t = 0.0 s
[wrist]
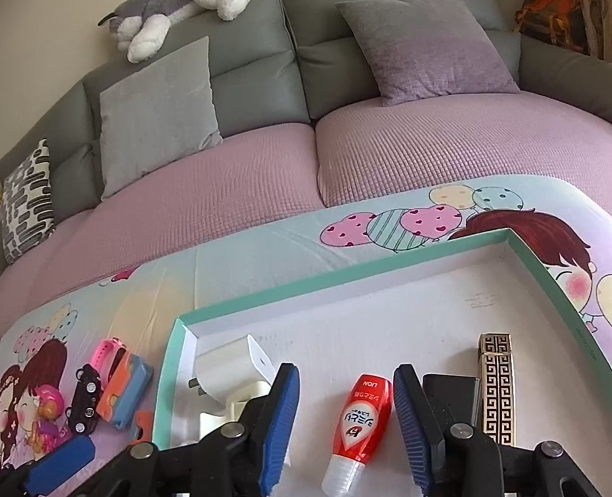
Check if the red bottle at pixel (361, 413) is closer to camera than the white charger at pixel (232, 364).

Yes.

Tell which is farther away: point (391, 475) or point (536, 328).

Point (536, 328).

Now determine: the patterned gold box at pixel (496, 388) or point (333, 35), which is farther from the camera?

Point (333, 35).

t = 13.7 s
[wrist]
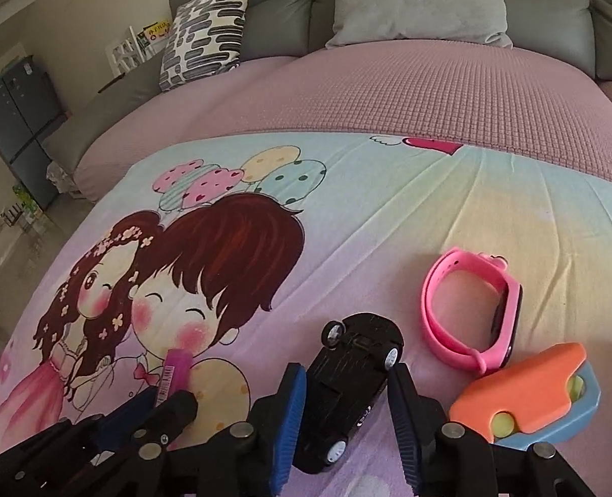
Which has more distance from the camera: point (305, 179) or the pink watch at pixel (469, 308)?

Point (305, 179).

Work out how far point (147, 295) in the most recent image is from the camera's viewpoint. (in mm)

214 millimetres.

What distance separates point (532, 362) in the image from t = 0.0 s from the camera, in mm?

151 millimetres.

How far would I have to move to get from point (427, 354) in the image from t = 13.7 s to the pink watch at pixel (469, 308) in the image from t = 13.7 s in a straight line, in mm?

33 millimetres.

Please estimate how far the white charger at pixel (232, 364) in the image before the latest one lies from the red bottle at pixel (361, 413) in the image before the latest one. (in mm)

82 millimetres.

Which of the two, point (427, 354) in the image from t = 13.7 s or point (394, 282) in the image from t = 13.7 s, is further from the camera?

Point (394, 282) in the image from t = 13.7 s.

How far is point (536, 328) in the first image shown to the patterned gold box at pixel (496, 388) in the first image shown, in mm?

68 millimetres.

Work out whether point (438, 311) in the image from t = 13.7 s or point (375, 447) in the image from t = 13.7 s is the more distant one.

Point (438, 311) in the image from t = 13.7 s.

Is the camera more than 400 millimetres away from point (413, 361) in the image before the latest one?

No.

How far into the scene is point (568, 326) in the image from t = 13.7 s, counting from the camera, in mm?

109 millimetres.

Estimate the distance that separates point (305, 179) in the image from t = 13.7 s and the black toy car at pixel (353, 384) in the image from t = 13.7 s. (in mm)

170 millimetres.

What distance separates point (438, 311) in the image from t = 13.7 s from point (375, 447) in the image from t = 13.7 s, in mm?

72 millimetres.

